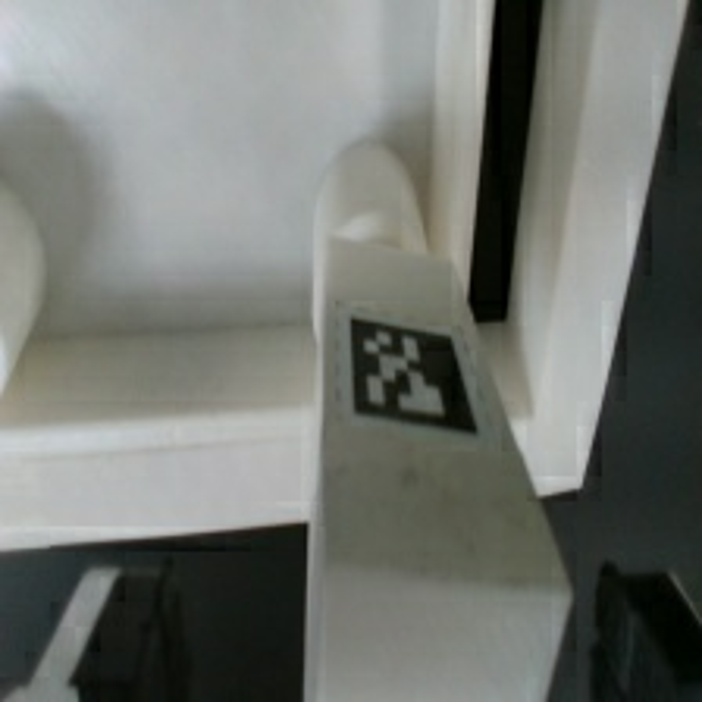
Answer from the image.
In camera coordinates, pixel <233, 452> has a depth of 15 cm.
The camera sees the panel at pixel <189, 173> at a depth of 15 cm.
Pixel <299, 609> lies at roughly 22 cm from the camera.
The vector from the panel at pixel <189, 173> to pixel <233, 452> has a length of 5 cm.
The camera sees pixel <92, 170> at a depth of 15 cm.
